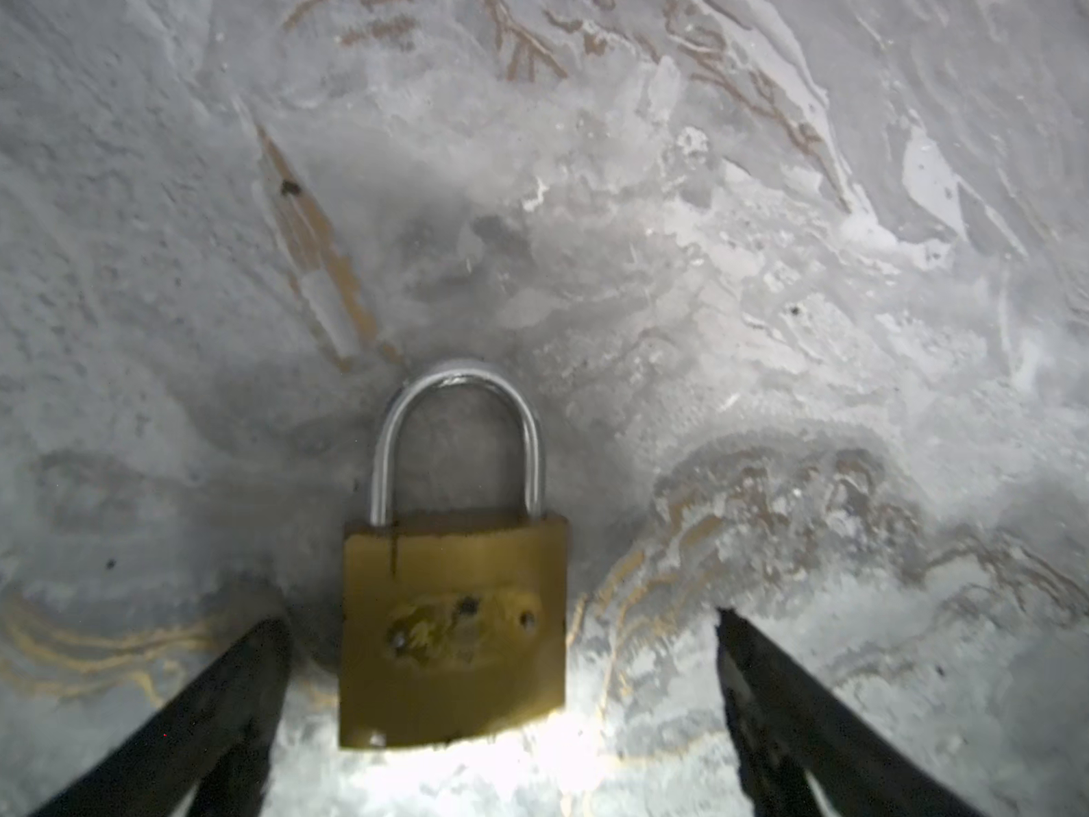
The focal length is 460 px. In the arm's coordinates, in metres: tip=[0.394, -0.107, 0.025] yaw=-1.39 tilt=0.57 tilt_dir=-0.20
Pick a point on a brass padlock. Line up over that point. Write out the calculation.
Brass padlock: at (456, 584)
Where the gripper would land: (502, 650)
Error right in the picture: about -0.010 m
Error up in the picture: about 0.013 m
Picture right, in the arm's axes = (cos(yaw), sin(yaw)) = (cos(-1.39), sin(-1.39)) = (0.180, -0.984)
Picture up, in the arm's axes = (-sin(yaw), cos(yaw)) = (0.984, 0.180)
Move = error right * picture right + error up * picture up = -0.010 * (0.180, -0.984) + 0.013 * (0.984, 0.180) = (0.011, 0.012) m
Goal = tip + move = (0.394, -0.107) + (0.011, 0.012) = (0.405, -0.095) m
Length of the move = sqrt(0.011^2 + 0.012^2) = 0.016 m
Lined up to begin with (within 0.02 m)? 0.016 < 0.02, so yes
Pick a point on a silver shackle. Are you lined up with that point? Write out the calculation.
Silver shackle: at (456, 372)
Where the gripper would land: (502, 650)
Error right in the picture: about -0.008 m
Error up in the picture: about 0.054 m
Picture right, in the arm's axes = (cos(yaw), sin(yaw)) = (cos(-1.39), sin(-1.39)) = (0.180, -0.984)
Picture up, in the arm's axes = (-sin(yaw), cos(yaw)) = (0.984, 0.180)
Move = error right * picture right + error up * picture up = -0.008 * (0.180, -0.984) + 0.054 * (0.984, 0.180) = (0.052, 0.018) m
Goal = tip + move = (0.394, -0.107) + (0.052, 0.018) = (0.446, -0.089) m
Length of the move = sqrt(0.052^2 + 0.018^2) = 0.055 m
Lined up (within 0.02 m)? 0.055 >= 0.02, so no
